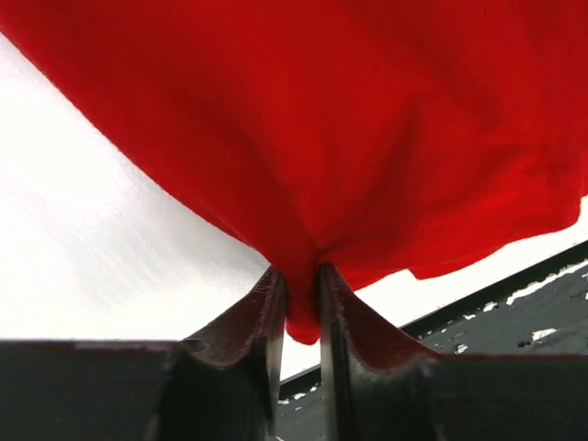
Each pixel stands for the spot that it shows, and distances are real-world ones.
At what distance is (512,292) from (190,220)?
144 millimetres

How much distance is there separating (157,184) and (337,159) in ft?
0.187

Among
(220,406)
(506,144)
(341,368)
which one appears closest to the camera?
(220,406)

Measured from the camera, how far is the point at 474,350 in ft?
0.630

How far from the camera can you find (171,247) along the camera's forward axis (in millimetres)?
141

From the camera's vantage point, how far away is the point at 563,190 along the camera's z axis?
0.458 ft

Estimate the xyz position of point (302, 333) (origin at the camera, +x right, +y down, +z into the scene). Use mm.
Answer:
(4, 45, 158)

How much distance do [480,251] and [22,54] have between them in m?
0.162

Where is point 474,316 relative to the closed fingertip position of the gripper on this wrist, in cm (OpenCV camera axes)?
(8.1, 2.6, 3.1)

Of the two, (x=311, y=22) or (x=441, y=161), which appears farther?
(x=441, y=161)

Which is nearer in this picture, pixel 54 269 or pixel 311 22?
pixel 311 22

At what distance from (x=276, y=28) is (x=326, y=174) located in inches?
1.77

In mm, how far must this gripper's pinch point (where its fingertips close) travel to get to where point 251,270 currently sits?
19

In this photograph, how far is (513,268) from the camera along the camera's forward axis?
0.169 meters

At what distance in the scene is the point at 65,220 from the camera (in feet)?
0.430

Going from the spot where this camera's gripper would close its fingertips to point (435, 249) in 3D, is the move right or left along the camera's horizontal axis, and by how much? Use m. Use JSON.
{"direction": "right", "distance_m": 0.049}

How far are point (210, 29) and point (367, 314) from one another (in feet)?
0.273

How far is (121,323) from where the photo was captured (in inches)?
6.15

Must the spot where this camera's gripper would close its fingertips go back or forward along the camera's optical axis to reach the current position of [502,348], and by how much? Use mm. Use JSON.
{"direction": "forward", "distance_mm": 45}

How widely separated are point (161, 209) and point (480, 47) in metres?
0.110

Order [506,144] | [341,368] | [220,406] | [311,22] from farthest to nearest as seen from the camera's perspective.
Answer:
[506,144] → [311,22] → [341,368] → [220,406]

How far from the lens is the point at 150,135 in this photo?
0.382 feet

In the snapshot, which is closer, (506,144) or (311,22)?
(311,22)

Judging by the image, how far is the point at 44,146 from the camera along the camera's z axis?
0.388ft

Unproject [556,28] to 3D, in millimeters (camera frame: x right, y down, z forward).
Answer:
(78, -57, 115)

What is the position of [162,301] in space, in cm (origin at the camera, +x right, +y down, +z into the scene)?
(-5.1, 3.1, 15.3)

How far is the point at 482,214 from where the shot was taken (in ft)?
0.460
